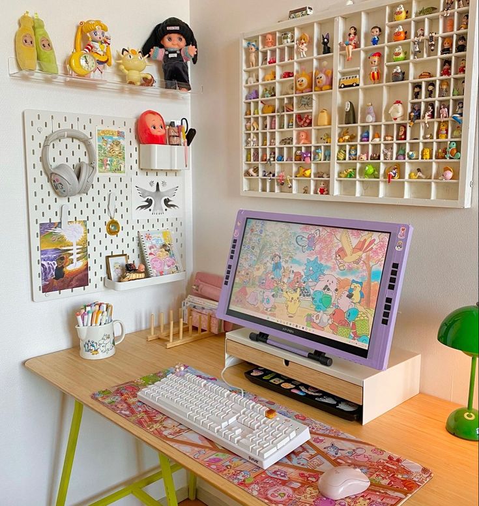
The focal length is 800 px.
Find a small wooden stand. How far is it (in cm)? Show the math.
Position in the image: (179, 329)
Endpoints: (150, 331), (210, 327)
Apparent span = √((210 − 150)² + (331 − 327)²) = 60 px
True span ≈ 18.2 cm
Distance = focal length × true span / apparent span = 800 × 18.2 / 60 = 242.7 cm
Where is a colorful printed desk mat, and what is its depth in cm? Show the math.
Position in the image: (287, 470)
Endpoints: (94, 397), (414, 491)
Apparent span = √((414 − 94)² + (491 − 397)²) = 334 px
True span ≈ 69.1 cm
Distance = focal length × true span / apparent span = 800 × 69.1 / 334 = 165.5 cm
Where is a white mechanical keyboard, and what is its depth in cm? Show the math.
Position in the image: (226, 418)
Endpoints: (146, 386), (296, 446)
Apparent span = √((296 − 146)² + (446 − 386)²) = 162 px
True span ≈ 35.6 cm
Distance = focal length × true span / apparent span = 800 × 35.6 / 162 = 175.8 cm
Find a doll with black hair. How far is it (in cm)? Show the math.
Position in the image: (173, 51)
Endpoints: (166, 19), (182, 90)
Apparent span = √((182 − 166)² + (90 − 19)²) = 73 px
True span ≈ 21.8 cm
Distance = focal length × true span / apparent span = 800 × 21.8 / 73 = 238.9 cm
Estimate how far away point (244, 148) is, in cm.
235.1
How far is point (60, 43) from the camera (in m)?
2.18
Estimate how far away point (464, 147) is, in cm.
183.3
